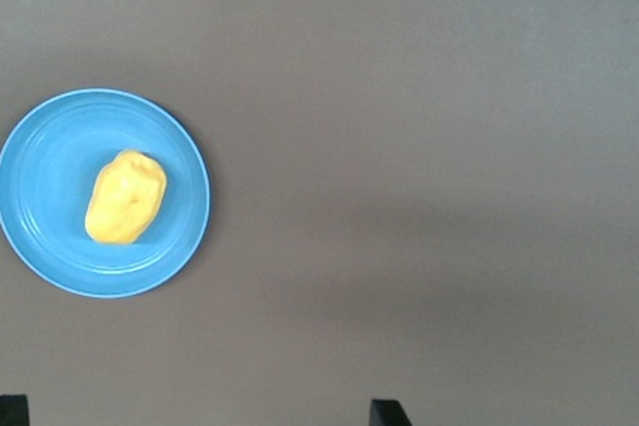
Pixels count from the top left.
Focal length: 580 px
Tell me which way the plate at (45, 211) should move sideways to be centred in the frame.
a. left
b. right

b.

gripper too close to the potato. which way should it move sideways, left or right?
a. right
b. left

a.

